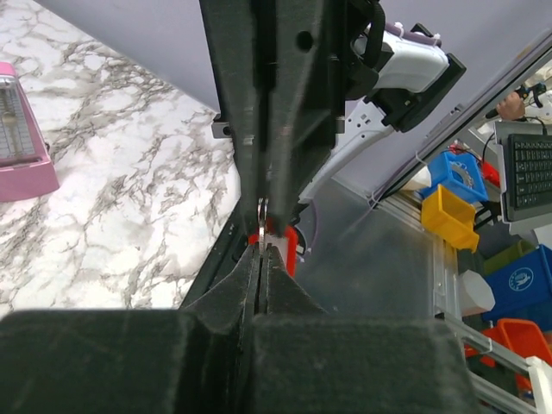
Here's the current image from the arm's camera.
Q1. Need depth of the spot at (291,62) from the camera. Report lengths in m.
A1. Looks like 0.140 m.

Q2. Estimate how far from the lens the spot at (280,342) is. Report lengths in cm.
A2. Roughly 3.2 cm.

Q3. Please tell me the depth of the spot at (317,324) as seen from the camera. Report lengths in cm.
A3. The camera is 3.3 cm from the spot at (317,324).

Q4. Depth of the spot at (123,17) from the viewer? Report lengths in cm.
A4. Depth: 78.5 cm.

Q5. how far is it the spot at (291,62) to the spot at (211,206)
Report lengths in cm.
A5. I get 56.3 cm.

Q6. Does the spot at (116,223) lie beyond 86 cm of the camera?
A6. No

